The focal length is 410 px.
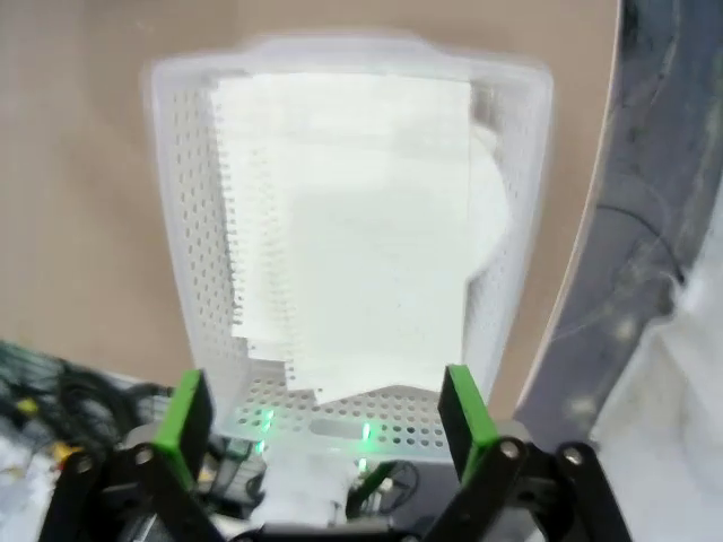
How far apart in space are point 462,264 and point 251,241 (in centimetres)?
15.6

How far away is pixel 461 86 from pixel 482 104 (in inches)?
0.79

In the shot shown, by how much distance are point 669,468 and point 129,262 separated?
4.807 ft

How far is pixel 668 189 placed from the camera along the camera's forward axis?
104.6cm

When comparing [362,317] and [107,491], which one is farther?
[362,317]

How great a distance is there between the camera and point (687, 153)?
979 mm

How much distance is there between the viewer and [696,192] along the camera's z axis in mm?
1030

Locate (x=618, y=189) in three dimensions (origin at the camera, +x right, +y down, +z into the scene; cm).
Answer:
(79.1, -28.4, 107.4)

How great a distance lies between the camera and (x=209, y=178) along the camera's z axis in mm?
265

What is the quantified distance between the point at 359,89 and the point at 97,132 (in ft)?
0.72

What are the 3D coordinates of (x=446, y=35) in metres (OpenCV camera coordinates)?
(0.054, -0.156, 0.225)

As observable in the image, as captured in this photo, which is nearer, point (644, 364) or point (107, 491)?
point (107, 491)

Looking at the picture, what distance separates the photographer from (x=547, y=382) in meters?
1.45

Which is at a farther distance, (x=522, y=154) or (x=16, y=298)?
(x=16, y=298)

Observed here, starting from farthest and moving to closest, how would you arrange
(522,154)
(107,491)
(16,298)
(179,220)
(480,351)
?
1. (16,298)
2. (480,351)
3. (179,220)
4. (522,154)
5. (107,491)

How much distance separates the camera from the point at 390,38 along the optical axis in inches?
9.08

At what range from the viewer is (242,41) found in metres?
0.24

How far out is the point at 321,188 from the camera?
0.27 metres

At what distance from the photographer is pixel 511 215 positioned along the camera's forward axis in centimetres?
22.7

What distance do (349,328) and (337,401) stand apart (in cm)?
7.8

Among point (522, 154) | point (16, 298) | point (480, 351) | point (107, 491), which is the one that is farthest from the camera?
point (16, 298)

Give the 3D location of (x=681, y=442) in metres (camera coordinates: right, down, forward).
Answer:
(0.991, 0.498, 0.922)

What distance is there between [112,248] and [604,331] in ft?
4.95
